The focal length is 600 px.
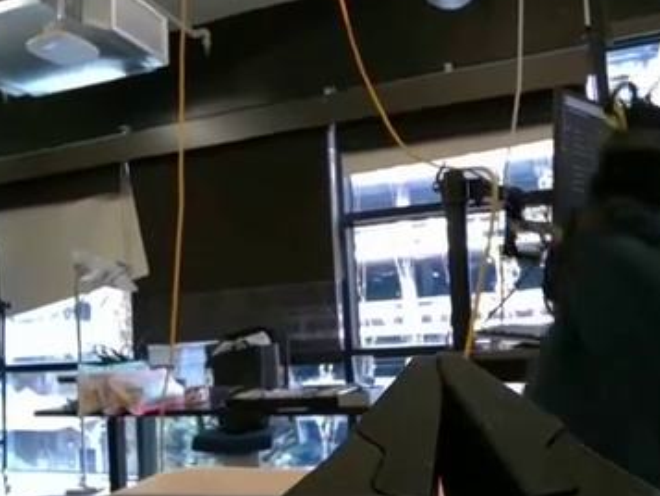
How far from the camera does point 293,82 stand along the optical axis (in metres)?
3.531

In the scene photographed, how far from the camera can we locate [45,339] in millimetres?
3888

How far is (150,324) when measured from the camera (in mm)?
3658

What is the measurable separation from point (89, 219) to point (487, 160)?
2.474 m

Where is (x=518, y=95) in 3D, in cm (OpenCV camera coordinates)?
(98.7, -79.3, 310.6)

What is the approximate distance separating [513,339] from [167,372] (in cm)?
168.8

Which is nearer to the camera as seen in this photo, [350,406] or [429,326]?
[350,406]

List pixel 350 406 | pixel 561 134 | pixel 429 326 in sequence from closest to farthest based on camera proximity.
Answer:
pixel 561 134 → pixel 350 406 → pixel 429 326

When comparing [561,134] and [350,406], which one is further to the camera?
[350,406]

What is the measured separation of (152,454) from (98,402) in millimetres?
661

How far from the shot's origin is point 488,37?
10.468 ft

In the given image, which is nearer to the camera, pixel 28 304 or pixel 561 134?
pixel 561 134

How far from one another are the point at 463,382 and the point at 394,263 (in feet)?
10.661

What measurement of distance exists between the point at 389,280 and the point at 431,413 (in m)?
3.263

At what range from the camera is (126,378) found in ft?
7.900

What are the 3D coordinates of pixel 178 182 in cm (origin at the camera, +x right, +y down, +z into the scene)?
(-90.9, -39.1, 371.0)

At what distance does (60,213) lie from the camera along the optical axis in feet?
13.017

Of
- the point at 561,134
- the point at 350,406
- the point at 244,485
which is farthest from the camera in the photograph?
the point at 350,406

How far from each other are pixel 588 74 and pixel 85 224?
121.05 inches

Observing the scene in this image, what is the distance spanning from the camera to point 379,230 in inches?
132.26

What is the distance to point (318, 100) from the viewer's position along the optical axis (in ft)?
11.362

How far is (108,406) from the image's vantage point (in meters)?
2.371

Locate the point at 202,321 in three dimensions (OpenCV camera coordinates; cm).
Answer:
(-74.3, 43.4, 355.3)
